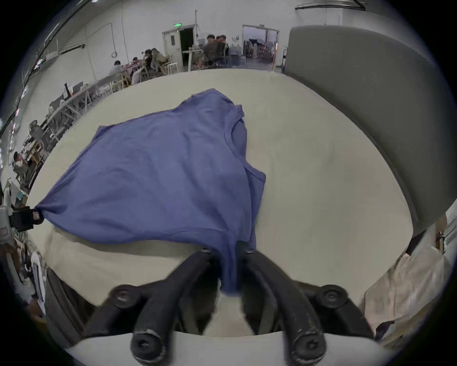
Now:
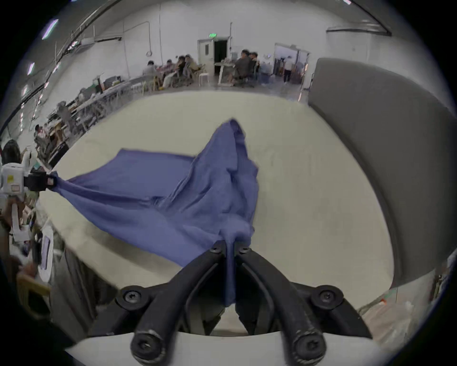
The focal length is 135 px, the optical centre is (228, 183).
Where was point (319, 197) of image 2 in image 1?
[324, 145]
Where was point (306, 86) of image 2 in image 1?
[278, 64]
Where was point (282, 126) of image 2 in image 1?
[264, 89]
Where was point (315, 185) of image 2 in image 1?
[315, 134]
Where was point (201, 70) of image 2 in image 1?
[169, 61]
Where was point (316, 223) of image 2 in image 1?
[332, 169]
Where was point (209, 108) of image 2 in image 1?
[183, 84]
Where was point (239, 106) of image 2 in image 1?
[215, 78]
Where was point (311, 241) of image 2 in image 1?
[334, 188]
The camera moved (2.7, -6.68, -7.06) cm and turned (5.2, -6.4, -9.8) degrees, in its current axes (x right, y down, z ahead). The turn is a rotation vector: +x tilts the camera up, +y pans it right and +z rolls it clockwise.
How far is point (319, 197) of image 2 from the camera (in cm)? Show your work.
Match in image 1: (324, 145)
Lens distortion: too large to triangulate
Estimated depth ~ 32.4 cm
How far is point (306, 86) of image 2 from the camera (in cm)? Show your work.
Match in image 1: (278, 64)
Lens distortion: too large to triangulate
Estimated depth ~ 491.5 cm
